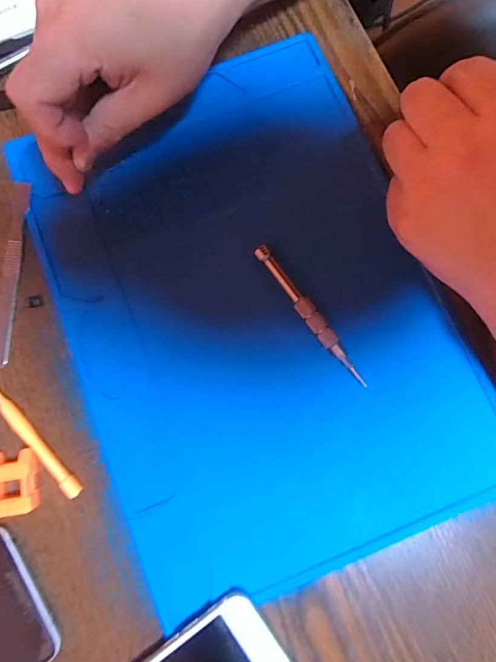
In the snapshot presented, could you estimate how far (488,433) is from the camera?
273mm

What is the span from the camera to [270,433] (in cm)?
27.5

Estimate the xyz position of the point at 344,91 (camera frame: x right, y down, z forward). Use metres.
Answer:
(0.067, -0.167, 0.290)

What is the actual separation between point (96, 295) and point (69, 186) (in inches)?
2.66

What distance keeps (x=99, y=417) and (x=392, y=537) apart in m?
0.183

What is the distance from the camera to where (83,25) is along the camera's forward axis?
182mm

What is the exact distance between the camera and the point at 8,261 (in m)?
0.272

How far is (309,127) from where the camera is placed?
0.933ft

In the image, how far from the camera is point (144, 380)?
0.271 m

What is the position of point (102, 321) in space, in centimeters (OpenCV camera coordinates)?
(-9.2, -0.7, 27.2)

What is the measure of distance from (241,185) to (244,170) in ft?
0.037

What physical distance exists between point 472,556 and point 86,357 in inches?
9.98

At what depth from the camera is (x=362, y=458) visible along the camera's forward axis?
272mm

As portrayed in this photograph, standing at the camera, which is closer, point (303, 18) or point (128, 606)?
point (128, 606)

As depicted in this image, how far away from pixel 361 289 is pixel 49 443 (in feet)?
0.701

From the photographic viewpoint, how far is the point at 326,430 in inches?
10.86

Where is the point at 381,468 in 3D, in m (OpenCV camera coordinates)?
(0.078, 0.080, 0.270)

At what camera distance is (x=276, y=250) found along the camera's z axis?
0.907 feet

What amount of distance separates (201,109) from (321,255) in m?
0.128

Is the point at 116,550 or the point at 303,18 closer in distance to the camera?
the point at 116,550

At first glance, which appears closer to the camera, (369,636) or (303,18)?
(369,636)
